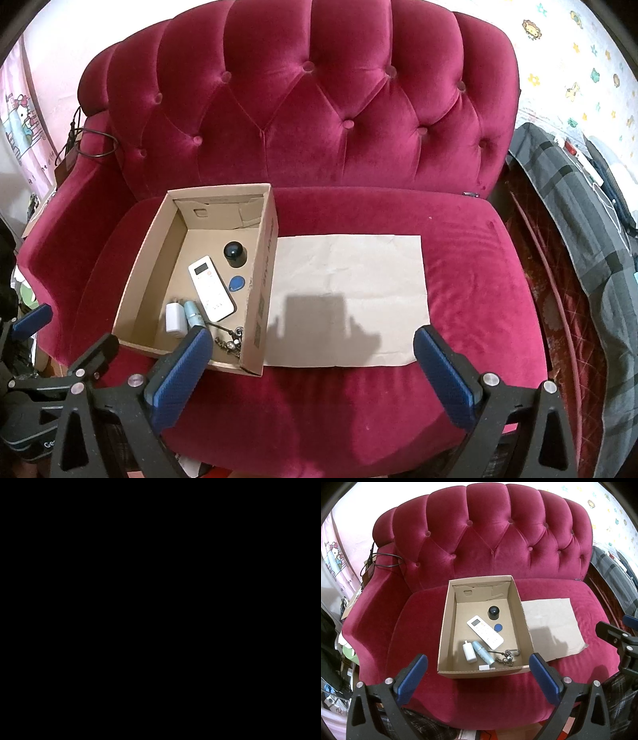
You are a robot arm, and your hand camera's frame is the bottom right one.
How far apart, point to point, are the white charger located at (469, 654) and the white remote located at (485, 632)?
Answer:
9.1 cm
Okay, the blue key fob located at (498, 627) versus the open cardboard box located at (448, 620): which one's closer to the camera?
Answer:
the open cardboard box
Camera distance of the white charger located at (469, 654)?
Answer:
32.2 cm
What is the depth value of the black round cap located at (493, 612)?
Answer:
40.0 cm
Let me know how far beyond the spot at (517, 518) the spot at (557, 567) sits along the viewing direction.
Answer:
12.2 cm
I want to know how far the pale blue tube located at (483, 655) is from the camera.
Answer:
33.8 cm
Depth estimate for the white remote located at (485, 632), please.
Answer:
37.8 cm
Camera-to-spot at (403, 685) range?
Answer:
6.2 cm
